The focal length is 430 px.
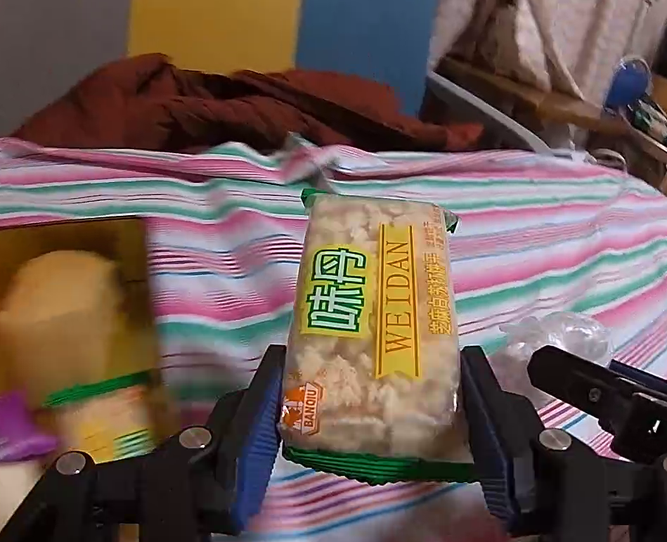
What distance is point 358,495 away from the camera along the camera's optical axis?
0.619 ft

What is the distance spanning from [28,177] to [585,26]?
170.8cm

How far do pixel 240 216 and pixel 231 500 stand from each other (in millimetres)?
295

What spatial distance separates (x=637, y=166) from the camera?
5.391ft

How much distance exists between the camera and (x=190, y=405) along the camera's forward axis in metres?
0.213

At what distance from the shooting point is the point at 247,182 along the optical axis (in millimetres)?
395

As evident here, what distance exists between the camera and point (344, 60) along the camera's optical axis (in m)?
0.930

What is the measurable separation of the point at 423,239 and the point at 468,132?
659mm

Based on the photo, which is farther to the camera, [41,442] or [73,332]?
[73,332]

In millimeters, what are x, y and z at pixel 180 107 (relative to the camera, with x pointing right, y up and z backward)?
(-199, 203, -498)

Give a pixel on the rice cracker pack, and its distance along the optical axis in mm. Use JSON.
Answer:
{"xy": [377, 334], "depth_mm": 112}

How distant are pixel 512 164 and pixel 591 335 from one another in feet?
1.399

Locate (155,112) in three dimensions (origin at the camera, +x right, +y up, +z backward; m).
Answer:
(-0.230, 0.195, -0.490)

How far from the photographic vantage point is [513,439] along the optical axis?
75 mm

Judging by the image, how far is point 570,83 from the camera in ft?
3.969

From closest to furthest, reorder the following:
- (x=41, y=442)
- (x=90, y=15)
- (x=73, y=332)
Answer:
1. (x=41, y=442)
2. (x=73, y=332)
3. (x=90, y=15)

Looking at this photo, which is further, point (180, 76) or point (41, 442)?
point (180, 76)

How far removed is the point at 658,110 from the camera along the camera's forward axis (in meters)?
1.507
